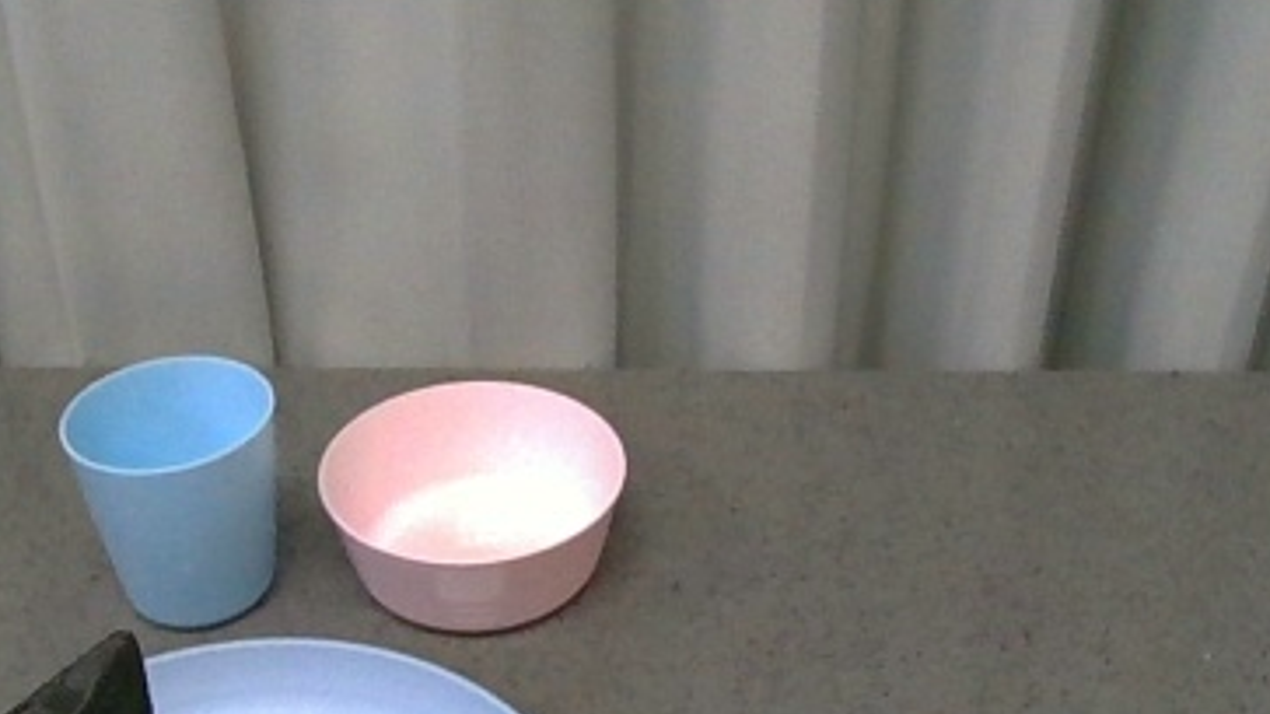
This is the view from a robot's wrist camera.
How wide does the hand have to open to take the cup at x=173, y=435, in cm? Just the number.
6.8
